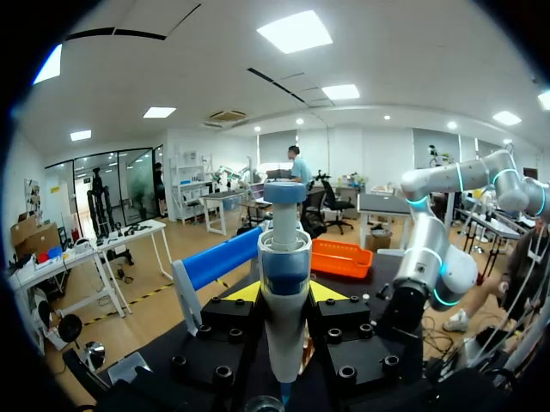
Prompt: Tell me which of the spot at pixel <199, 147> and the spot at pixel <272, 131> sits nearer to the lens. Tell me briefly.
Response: Should be the spot at pixel <199, 147>.

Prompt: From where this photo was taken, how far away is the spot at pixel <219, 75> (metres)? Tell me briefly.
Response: 1.93 metres.

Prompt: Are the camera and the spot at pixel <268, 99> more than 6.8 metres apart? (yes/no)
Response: no

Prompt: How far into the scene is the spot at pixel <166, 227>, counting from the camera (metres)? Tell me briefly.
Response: Estimated at 3.87 metres.

